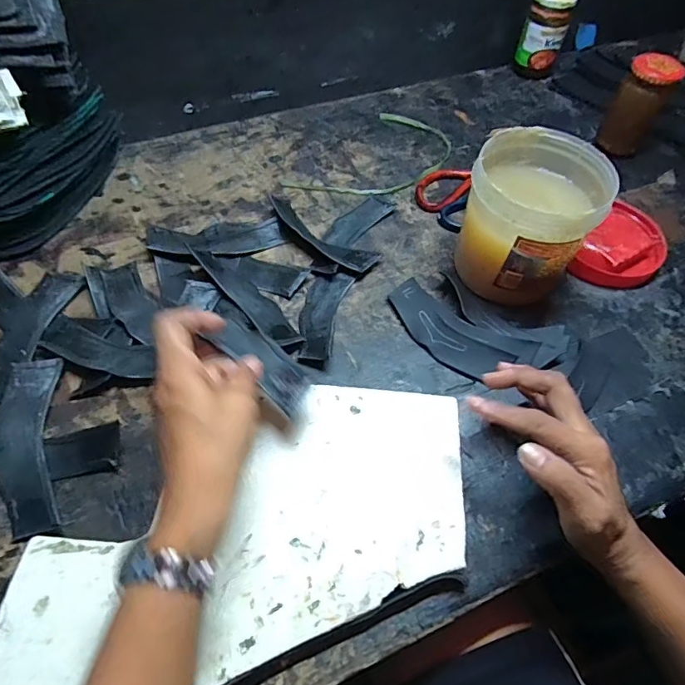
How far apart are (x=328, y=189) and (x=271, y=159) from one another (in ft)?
0.300

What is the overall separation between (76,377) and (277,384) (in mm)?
200

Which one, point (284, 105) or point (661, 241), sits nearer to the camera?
point (661, 241)

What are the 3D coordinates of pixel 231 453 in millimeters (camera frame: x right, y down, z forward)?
(-64, 64, 283)

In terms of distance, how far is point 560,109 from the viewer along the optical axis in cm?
68.5

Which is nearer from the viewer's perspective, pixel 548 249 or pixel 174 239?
pixel 548 249

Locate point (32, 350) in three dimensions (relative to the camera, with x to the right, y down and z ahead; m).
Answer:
(-0.275, 0.007, 0.436)

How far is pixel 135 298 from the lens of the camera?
46.8cm

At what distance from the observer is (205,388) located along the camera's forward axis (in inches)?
11.70

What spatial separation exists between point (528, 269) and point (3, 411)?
461 millimetres

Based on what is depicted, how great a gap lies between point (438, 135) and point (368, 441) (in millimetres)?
454

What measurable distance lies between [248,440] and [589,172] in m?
0.378

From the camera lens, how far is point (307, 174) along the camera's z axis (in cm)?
58.9

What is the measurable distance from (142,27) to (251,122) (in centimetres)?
15.9

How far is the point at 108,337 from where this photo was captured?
441 millimetres

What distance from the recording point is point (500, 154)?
0.452 m

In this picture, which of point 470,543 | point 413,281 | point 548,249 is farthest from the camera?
point 413,281

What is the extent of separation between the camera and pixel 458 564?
336 mm

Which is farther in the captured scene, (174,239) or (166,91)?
(166,91)

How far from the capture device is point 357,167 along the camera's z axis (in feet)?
1.956

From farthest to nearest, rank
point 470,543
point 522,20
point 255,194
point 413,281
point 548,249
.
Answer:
point 522,20
point 255,194
point 413,281
point 548,249
point 470,543

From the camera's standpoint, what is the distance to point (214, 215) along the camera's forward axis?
1.791 ft

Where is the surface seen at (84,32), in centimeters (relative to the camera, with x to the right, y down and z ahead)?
(-29.5, -35.4, 54.6)
